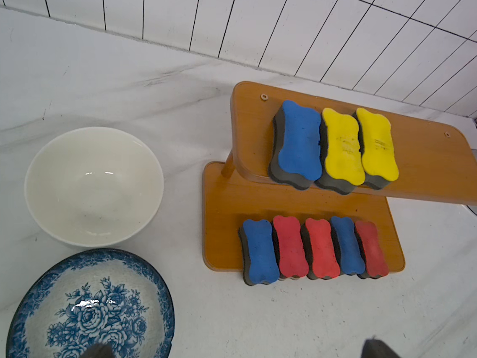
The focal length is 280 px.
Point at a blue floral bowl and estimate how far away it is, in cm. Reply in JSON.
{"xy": [99, 299], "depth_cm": 26.5}
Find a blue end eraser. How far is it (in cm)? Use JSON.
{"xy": [348, 253], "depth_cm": 35.1}
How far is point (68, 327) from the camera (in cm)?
24.8
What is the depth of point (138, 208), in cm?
29.9
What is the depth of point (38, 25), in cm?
39.1
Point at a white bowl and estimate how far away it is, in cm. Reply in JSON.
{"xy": [94, 176], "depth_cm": 31.8}
